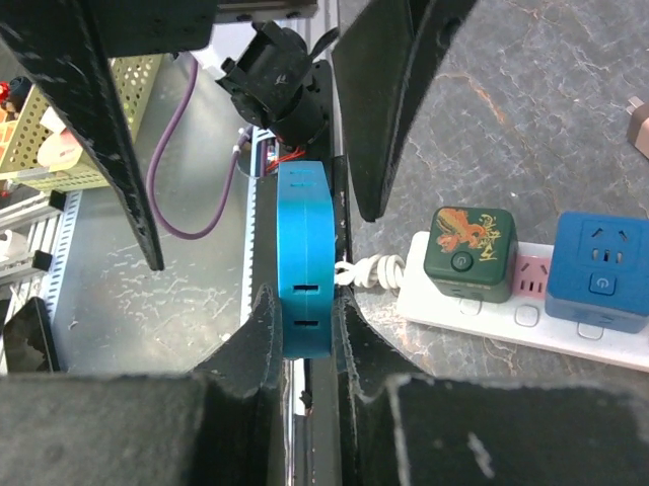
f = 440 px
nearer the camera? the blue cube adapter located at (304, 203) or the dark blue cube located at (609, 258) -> blue cube adapter
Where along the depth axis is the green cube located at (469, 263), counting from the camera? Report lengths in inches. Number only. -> 12
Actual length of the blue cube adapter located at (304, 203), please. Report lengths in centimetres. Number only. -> 7
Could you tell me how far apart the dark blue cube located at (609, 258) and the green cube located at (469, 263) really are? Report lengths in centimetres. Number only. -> 8
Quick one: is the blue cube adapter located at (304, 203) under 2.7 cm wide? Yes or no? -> yes
